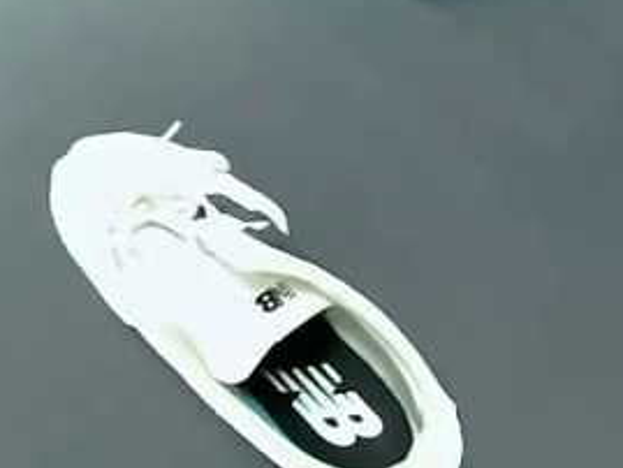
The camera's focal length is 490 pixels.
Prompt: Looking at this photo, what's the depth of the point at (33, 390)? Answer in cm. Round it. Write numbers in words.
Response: twenty-eight centimetres

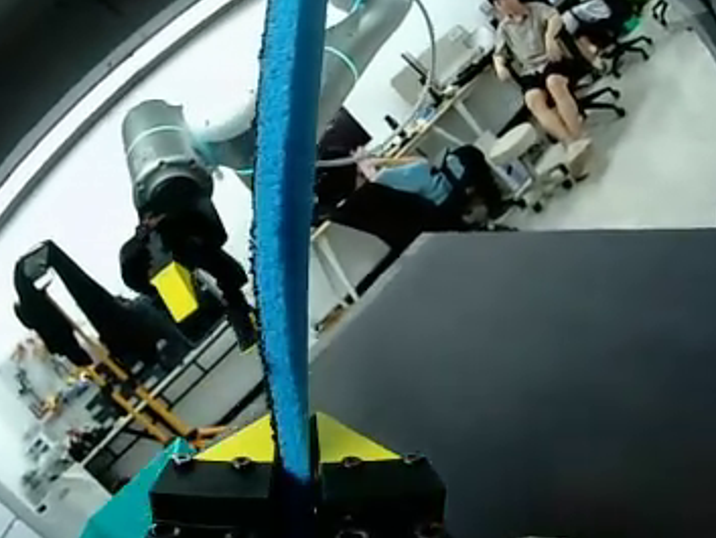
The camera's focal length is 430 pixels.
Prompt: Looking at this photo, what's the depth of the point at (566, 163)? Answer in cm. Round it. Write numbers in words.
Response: two hundred twenty-five centimetres

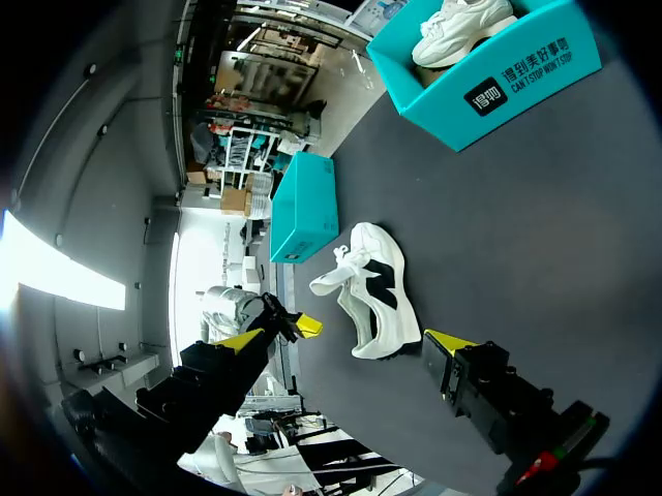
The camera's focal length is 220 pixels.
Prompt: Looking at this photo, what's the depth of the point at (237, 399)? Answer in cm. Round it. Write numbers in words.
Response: seven centimetres

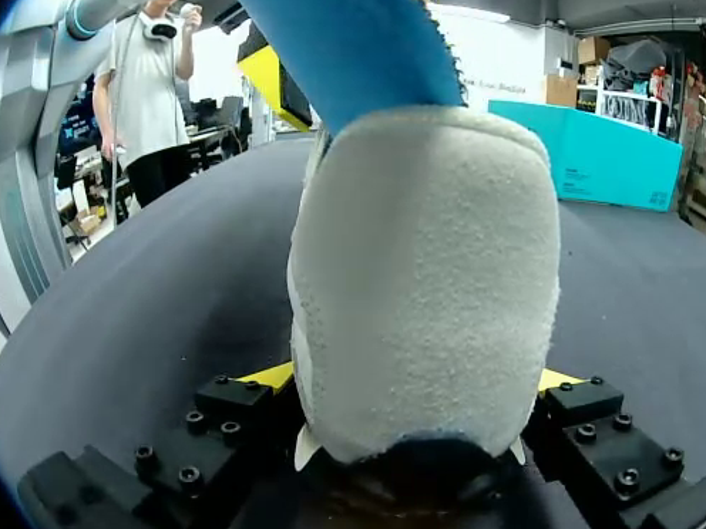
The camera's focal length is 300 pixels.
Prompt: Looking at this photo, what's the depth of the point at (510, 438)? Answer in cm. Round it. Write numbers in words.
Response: six centimetres

